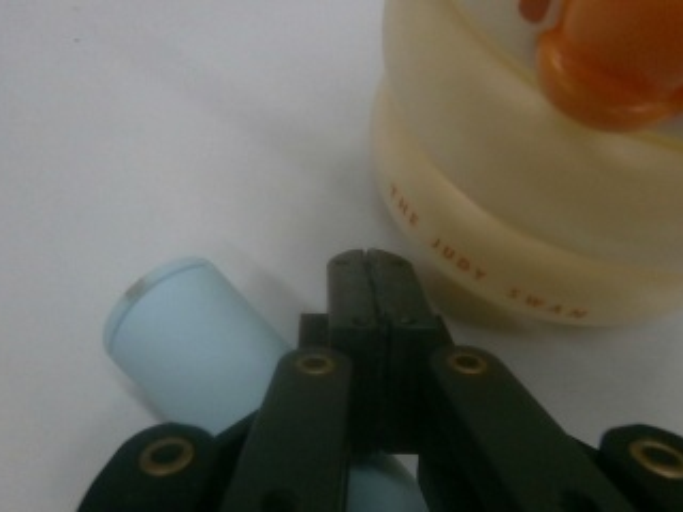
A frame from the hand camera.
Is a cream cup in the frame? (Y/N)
Y
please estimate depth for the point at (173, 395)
Maybe 94 millimeters.
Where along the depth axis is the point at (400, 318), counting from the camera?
77 millimeters from the camera.
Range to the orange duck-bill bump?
About 51 millimeters from the camera.
